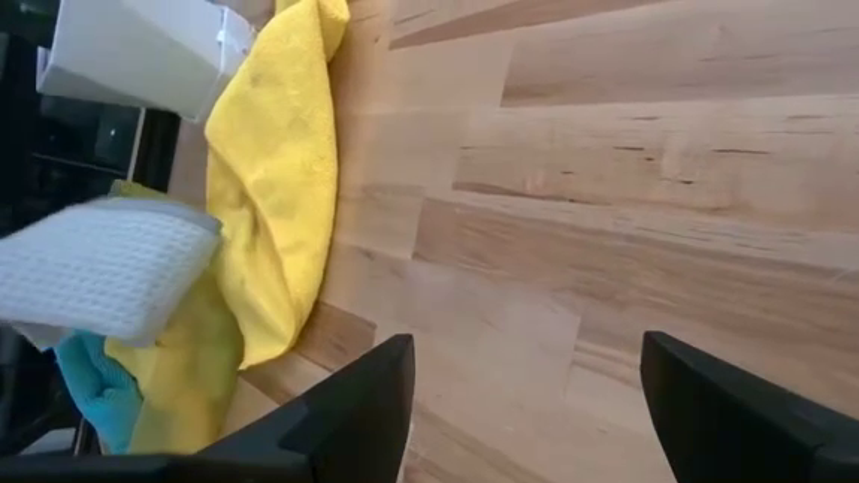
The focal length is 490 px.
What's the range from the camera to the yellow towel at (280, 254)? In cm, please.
33.9 centimetres
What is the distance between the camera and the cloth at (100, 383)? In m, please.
0.373 metres
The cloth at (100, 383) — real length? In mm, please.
84 millimetres
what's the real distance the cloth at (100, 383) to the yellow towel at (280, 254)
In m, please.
0.187 metres
